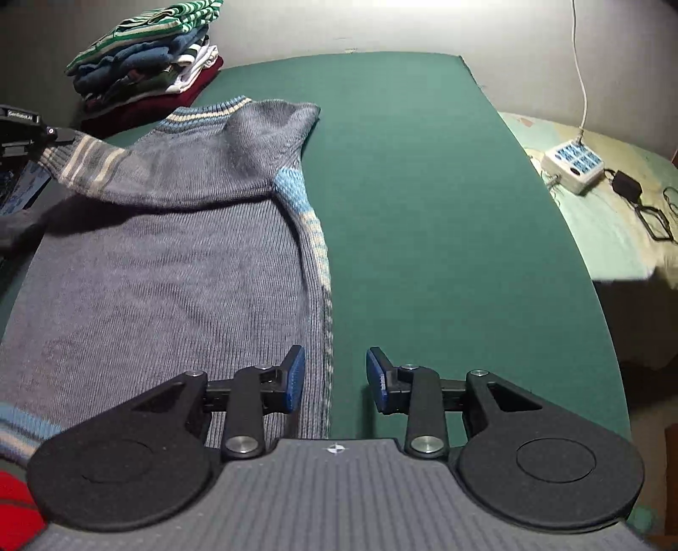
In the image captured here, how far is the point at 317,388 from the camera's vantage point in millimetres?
162

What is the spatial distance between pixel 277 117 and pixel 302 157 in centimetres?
7.1

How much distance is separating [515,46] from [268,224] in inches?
26.82

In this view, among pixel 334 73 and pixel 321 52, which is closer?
pixel 334 73

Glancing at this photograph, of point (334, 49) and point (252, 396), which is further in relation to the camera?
point (334, 49)

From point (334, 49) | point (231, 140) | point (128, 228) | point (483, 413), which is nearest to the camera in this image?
point (483, 413)

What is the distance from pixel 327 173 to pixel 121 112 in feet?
1.431

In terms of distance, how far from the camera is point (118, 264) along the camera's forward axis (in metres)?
0.238

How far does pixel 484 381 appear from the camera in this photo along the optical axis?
87 mm

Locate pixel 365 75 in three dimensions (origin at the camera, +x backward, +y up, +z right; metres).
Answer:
(-0.445, 0.330, 0.044)

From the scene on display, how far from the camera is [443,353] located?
0.611ft

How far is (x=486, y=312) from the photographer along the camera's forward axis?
0.200 metres

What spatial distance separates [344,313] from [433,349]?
62 mm

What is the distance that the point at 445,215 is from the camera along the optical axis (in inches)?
9.98

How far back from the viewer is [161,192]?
283mm

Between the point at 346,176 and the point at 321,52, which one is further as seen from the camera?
the point at 321,52

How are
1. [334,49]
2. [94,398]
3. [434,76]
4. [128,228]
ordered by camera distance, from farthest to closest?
[334,49], [434,76], [128,228], [94,398]

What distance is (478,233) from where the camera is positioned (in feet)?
0.789

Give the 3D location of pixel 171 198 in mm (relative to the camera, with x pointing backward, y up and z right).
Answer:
(-273, 77, -164)

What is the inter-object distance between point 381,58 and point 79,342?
0.638 metres

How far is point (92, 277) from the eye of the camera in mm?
232

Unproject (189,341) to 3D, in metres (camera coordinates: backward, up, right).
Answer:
(-0.192, -0.044, -0.100)

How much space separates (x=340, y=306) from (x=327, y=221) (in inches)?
3.13
